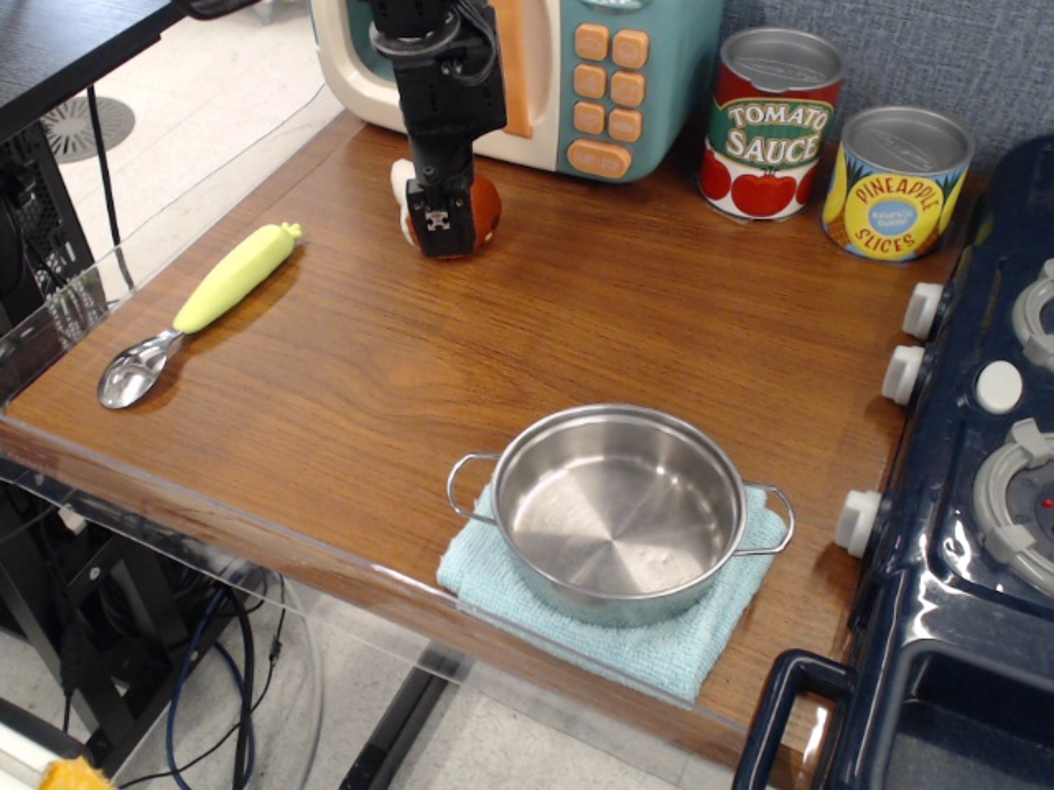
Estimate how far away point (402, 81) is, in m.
0.445
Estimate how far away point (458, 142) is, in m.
0.459
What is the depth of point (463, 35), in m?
0.435
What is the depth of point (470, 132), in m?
0.462
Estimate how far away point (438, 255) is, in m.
0.505
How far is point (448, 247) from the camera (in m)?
0.501
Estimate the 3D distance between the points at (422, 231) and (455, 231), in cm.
2.0
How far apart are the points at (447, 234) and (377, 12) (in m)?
0.111
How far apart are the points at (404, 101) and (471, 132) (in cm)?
3.3
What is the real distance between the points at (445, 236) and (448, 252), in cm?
1.1
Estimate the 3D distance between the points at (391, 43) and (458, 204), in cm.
7.7
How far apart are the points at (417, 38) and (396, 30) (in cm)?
1.0
